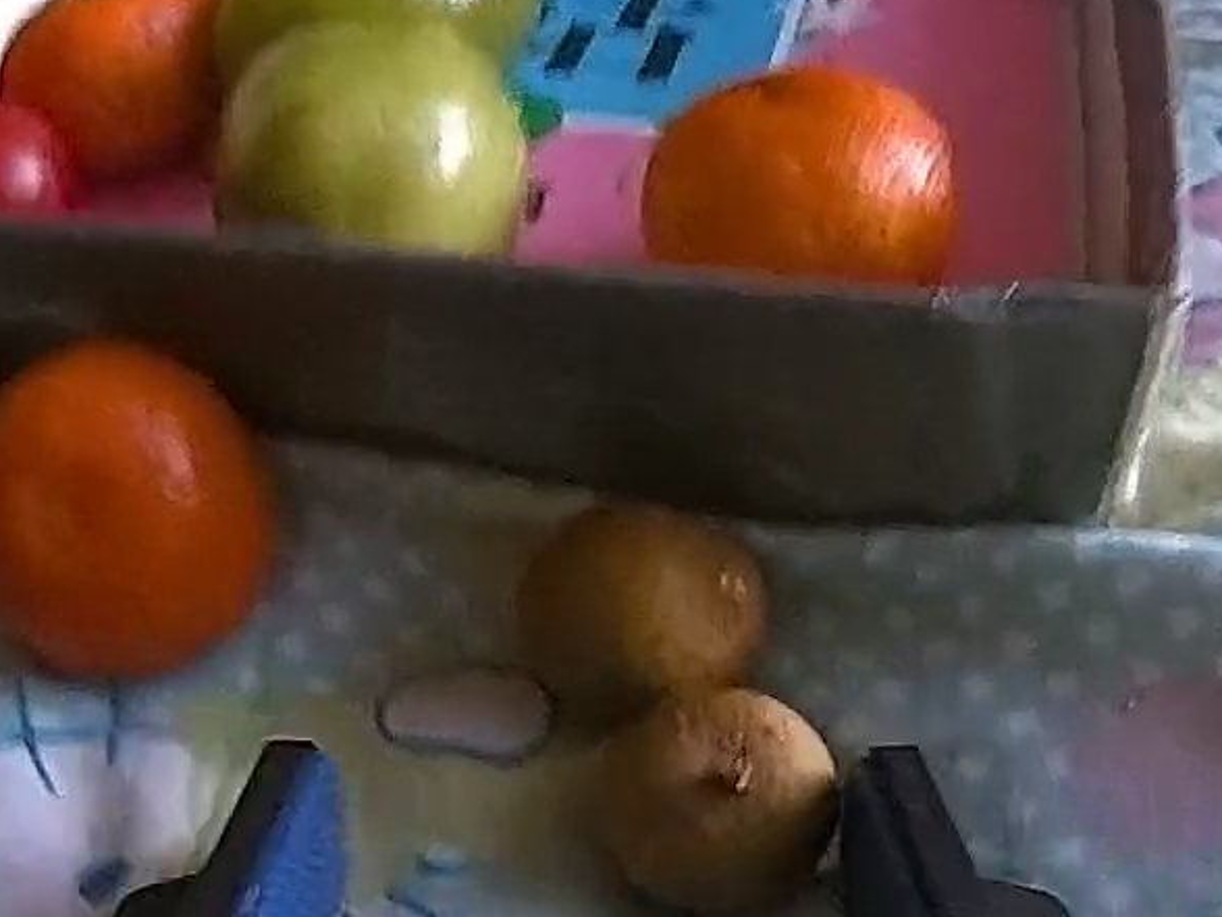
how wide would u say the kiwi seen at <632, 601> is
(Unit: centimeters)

Roughly 2.7 centimeters.

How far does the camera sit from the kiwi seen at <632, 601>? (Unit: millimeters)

Around 133 millimeters.

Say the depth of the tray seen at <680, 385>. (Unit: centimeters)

I'd estimate 13.4 centimeters.

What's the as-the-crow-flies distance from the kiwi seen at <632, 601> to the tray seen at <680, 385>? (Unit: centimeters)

Estimated: 2.3 centimeters.

